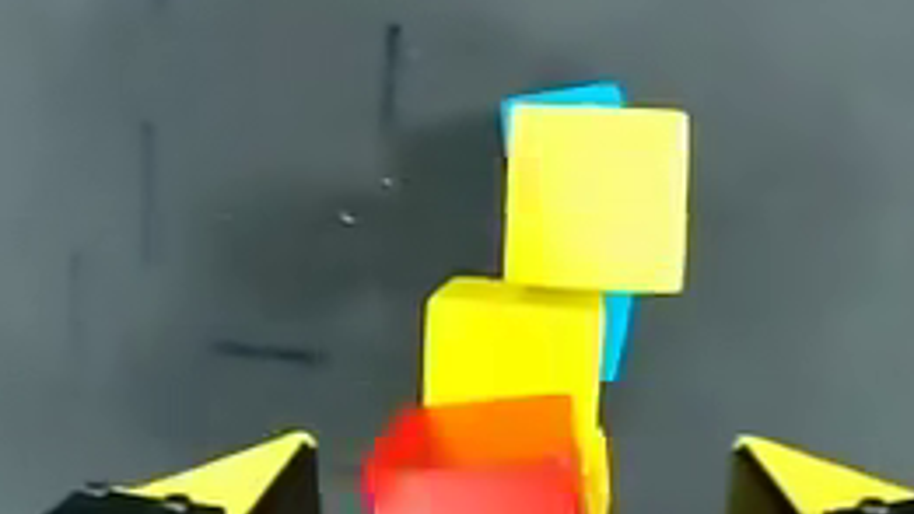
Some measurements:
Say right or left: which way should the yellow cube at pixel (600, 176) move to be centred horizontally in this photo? left
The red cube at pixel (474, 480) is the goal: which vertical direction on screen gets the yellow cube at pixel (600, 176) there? down
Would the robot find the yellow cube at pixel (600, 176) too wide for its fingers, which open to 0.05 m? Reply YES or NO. NO.
